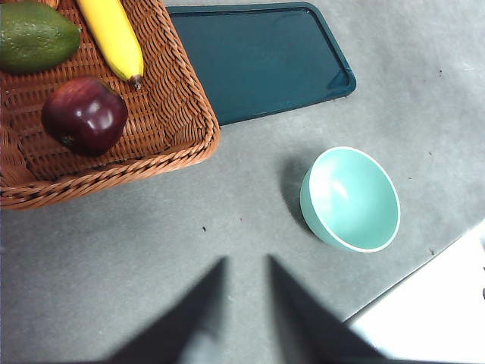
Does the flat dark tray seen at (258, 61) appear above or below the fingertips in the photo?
above
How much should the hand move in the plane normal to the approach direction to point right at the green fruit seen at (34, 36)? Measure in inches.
left by 7.1in, up by 3.3in
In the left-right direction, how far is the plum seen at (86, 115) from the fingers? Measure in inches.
left by 5.1in
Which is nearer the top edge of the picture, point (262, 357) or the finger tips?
the finger tips
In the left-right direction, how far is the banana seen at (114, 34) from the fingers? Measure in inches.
left by 5.1in
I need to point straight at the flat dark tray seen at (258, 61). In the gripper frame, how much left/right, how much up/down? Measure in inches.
right by 0.5in, up by 2.4in
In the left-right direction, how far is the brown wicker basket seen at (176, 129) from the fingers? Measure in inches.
left by 2.9in
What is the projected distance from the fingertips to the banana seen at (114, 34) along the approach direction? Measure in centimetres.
25.4cm
